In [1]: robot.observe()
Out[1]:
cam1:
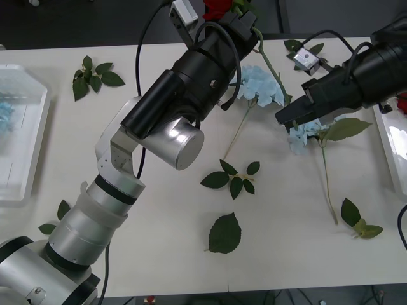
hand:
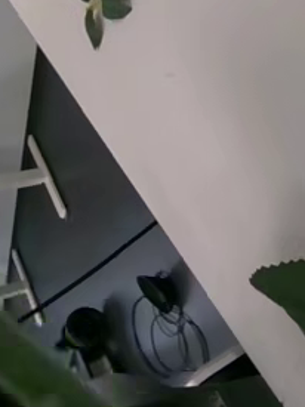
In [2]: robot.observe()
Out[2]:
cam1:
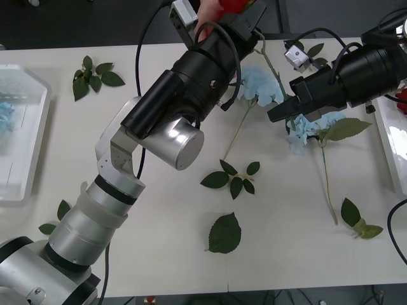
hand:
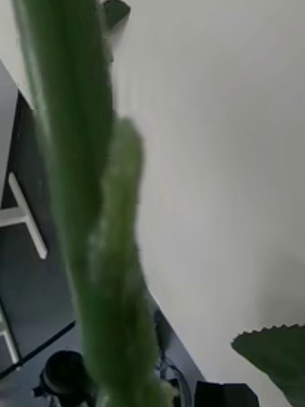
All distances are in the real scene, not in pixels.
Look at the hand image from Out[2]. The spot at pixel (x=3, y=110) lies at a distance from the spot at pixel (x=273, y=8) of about 9.5 feet.
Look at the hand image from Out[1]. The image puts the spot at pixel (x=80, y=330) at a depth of 9.7 feet.
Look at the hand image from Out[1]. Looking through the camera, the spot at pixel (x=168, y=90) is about 1.7 feet away.
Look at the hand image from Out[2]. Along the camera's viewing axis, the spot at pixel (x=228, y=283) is 1.5 feet out.
